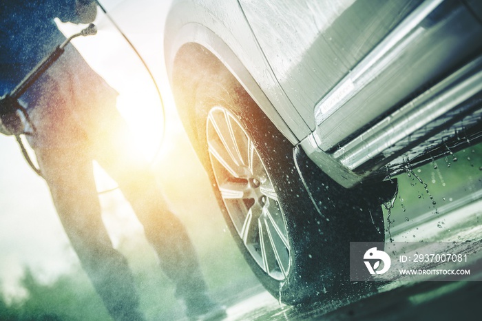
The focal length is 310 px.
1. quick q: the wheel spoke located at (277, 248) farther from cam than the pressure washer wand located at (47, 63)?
No.
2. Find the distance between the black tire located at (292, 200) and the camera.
The black tire located at (292, 200) sits about 65.2 cm away.
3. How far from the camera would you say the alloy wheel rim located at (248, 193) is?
Roughly 89.6 cm.
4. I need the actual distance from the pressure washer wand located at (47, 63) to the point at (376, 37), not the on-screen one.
I'd say 114.1 cm.
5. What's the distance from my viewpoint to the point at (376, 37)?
About 43.3 cm from the camera.
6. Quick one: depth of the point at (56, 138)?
About 118.5 cm.
